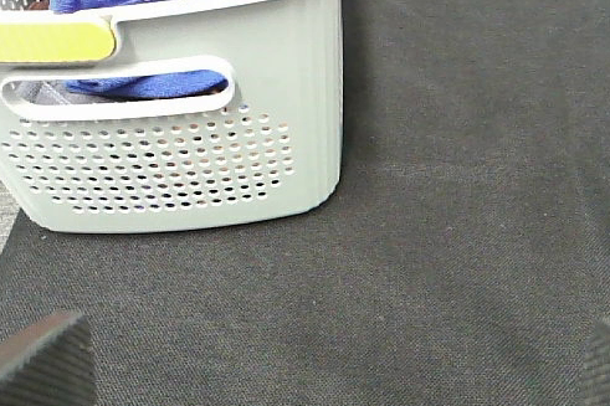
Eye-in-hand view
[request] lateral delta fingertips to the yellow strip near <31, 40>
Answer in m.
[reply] 0.144 meters left
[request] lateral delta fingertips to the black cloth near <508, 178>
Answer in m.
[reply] 0.131 meters right
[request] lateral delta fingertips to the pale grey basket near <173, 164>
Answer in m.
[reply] 0.104 meters left
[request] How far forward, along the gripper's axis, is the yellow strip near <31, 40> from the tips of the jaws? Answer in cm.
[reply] about 20.0 centimeters
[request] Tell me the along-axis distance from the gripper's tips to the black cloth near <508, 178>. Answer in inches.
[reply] about 13.5 inches
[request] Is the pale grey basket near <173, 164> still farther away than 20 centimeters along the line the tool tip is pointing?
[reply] yes
